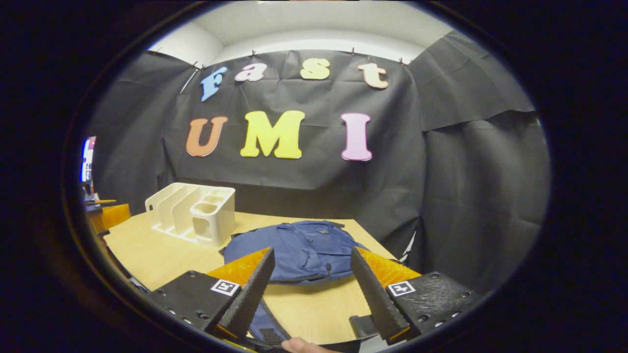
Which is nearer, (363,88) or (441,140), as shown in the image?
(441,140)

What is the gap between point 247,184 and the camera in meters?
0.815

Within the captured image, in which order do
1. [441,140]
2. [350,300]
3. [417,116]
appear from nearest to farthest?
[350,300], [441,140], [417,116]

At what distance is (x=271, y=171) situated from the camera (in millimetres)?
813

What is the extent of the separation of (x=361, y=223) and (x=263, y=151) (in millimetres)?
686

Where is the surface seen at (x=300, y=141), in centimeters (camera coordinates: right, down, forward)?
(-5.9, -29.1, 79.5)

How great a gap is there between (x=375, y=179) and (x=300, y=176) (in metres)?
0.387

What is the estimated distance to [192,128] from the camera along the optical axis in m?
0.780

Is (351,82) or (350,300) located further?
(351,82)

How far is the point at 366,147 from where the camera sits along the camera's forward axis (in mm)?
767

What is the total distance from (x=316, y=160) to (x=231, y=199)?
46.0 centimetres

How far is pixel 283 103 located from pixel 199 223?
2.611 ft

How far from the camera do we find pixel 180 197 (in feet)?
1.784

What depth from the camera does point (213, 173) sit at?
2.689ft

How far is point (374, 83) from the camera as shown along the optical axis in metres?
0.696

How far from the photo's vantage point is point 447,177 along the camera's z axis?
1.800ft

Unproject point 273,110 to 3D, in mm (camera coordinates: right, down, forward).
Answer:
(-212, -514, 780)
